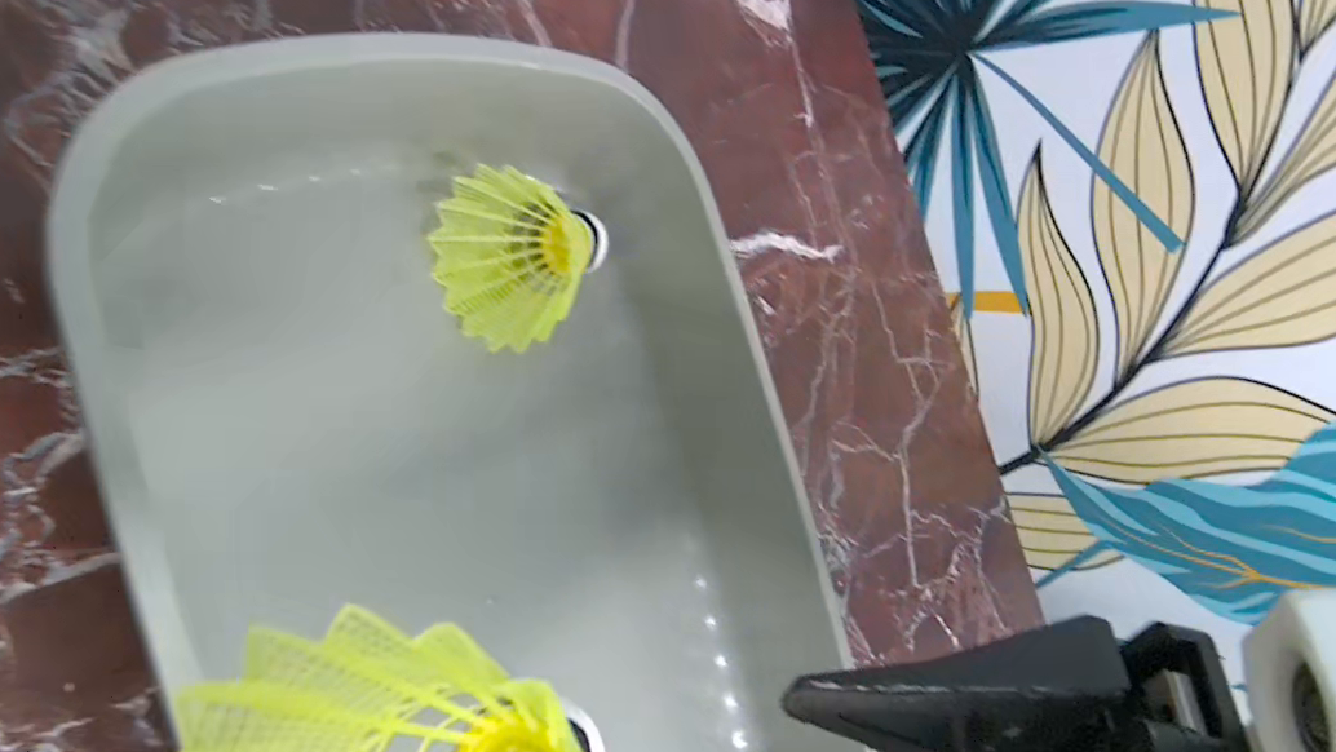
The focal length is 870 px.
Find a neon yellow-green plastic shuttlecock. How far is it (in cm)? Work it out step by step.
Pixel: (516, 247)
Edges: (464, 331), (544, 182)
Apparent size = √((544 - 464)² + (331 - 182)²) = 169 px
Physical size ≈ 6.3 cm
Distance from the camera = focal length · physical size / apparent size = 870 · 6.3 / 169 = 32.4 cm
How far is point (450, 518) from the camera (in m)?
0.329
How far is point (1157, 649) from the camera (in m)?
0.222
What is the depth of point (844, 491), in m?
0.518
